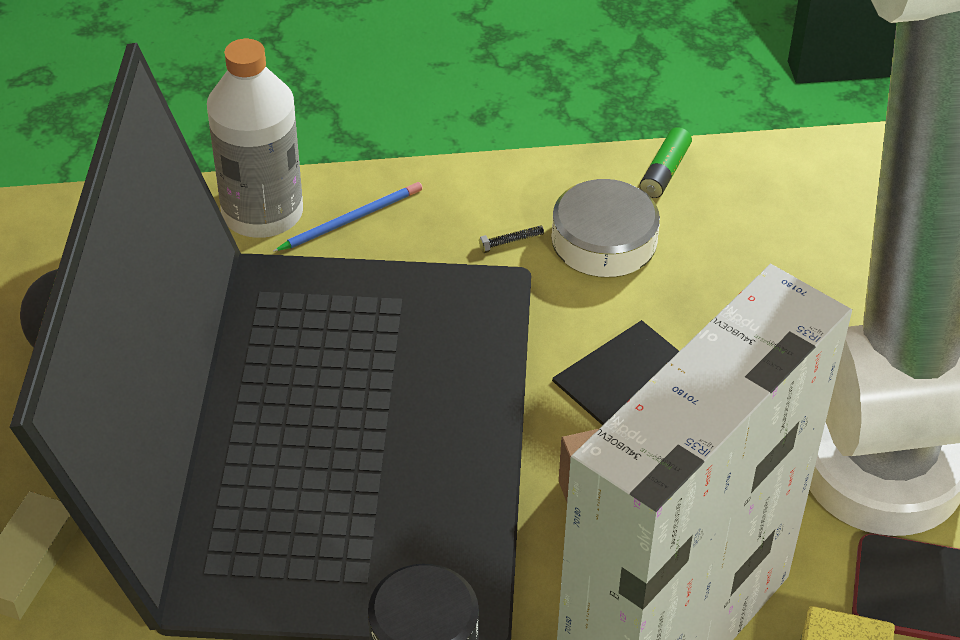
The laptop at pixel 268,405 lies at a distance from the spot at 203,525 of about 11 centimeters.
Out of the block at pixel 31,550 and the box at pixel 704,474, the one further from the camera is the block.
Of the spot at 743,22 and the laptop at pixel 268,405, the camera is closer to the laptop at pixel 268,405.
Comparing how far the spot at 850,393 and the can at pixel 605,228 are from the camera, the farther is the can at pixel 605,228.
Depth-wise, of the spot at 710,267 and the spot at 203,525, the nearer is the spot at 203,525.
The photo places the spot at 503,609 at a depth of 119 centimeters.
